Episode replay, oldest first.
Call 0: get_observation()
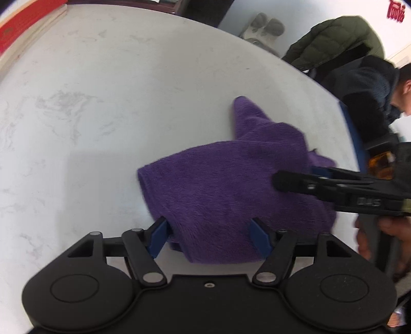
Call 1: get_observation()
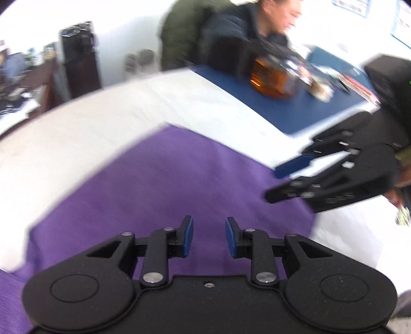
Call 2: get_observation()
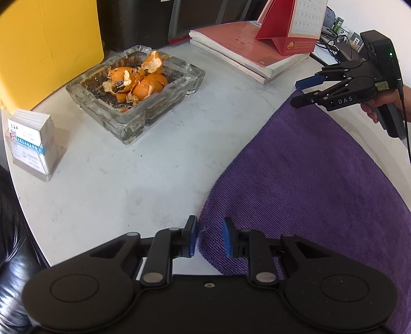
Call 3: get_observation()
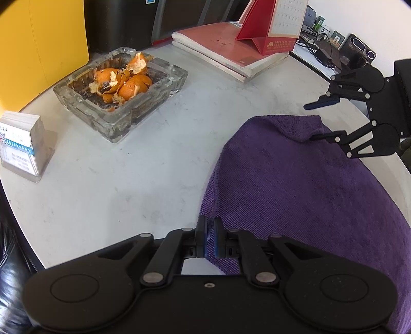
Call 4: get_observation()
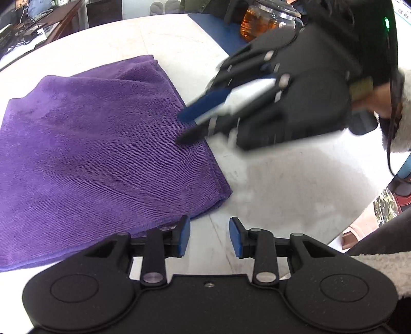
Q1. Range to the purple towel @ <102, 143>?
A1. 15.7 cm

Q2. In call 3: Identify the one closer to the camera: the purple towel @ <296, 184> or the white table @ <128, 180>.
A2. The white table

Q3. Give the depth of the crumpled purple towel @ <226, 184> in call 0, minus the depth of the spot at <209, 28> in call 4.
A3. -16.3 cm

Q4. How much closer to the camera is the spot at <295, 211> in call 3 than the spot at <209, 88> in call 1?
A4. 23.5 cm

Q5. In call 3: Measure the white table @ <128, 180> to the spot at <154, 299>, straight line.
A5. 15.1 cm

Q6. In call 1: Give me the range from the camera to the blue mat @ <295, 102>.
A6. 45.5 cm

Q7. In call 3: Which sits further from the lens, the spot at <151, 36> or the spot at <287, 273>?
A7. The spot at <151, 36>

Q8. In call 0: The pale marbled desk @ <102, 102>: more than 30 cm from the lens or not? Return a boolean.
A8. False

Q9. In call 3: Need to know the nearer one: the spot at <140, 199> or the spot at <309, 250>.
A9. The spot at <309, 250>

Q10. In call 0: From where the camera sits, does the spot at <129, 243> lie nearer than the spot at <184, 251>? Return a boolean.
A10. True

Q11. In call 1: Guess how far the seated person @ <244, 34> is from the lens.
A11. 51.9 cm

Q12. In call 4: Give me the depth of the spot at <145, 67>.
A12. 21.7 cm

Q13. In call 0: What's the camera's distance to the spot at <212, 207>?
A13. 15.7 cm

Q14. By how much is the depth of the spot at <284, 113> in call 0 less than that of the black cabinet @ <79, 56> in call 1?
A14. 72.3 cm

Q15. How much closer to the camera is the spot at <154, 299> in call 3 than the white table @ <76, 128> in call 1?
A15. 25.3 cm

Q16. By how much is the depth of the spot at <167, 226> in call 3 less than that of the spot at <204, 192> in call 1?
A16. 6.6 cm

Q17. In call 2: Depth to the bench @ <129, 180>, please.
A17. 17.7 cm

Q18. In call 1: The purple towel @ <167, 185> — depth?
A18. 23.8 cm

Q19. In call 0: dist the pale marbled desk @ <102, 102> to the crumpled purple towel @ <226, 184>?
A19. 15.7 cm

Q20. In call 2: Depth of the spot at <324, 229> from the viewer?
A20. 18.1 cm

